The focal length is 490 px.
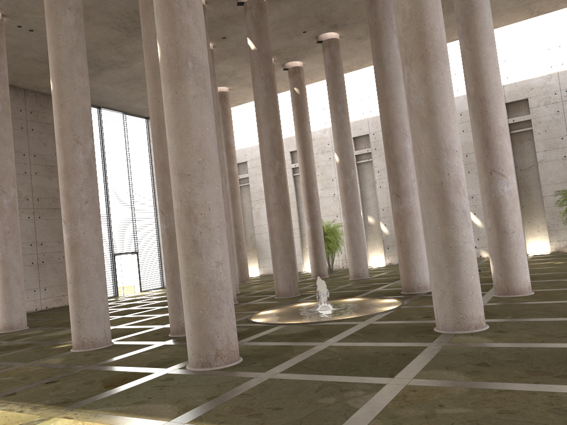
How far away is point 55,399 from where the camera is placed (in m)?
6.65

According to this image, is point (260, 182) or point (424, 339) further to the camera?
point (260, 182)

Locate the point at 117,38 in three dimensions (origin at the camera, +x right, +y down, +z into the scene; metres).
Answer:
(-6.51, -6.82, 19.22)

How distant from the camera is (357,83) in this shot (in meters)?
27.6

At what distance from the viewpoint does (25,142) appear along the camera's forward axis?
75.5 feet

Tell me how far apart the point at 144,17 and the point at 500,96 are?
8.46m

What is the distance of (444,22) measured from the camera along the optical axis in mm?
21237

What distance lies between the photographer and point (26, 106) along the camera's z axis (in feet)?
76.5

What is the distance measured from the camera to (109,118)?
27879 mm

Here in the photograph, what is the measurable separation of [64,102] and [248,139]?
69.0ft

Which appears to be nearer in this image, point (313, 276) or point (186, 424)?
point (186, 424)

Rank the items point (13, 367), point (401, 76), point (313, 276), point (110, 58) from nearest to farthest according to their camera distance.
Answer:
1. point (13, 367)
2. point (401, 76)
3. point (110, 58)
4. point (313, 276)

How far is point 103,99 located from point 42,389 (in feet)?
70.7

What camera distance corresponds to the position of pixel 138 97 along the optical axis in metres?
26.4

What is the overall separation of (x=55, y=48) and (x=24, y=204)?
46.2ft

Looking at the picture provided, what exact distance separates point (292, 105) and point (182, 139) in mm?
16956

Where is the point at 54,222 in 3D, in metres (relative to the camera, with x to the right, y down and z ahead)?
(-11.08, 0.50, 23.76)

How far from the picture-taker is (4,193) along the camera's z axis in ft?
51.7

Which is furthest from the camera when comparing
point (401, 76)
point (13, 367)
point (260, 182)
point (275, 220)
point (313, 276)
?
point (260, 182)

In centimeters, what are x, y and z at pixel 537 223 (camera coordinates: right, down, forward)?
(1200, 54, 2322)

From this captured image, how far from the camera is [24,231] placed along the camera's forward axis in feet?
73.5

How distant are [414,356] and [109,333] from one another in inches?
270

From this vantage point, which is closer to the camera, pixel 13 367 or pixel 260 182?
pixel 13 367
